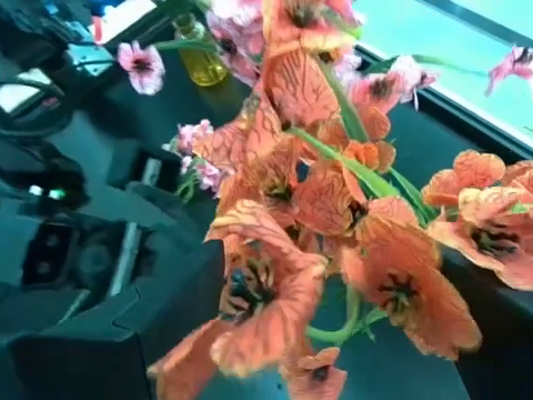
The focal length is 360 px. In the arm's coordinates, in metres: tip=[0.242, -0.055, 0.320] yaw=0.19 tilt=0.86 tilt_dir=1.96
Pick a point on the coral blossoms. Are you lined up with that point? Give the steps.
Coral blossoms: at (388, 278)
Going straight down, the gripper lands at: (374, 350)
Error right in the image ≈ 0.015 m
Error up in the image ≈ -0.007 m, ignoring height (the point only appears above the landing spot because of the viewpoint)
Image right, in the arm's axes = (cos(yaw), sin(yaw)) = (cos(0.19), sin(0.19)) = (0.982, 0.189)
Image up, in the arm's axes = (-sin(yaw), cos(yaw)) = (-0.189, 0.982)
Move = error right × image right + error up × image up = 0.015 × (0.982, 0.189) + (-0.007) × (-0.189, 0.982) = (0.016, -0.004) m
New position = tip + move = (0.242, -0.055) + (0.016, -0.004) = (0.258, -0.059) m
Length of the move = √(0.016² + (-0.004)²) = 0.016 m
Lined up (within 0.02 m)? 0.016 < 0.02, so yes
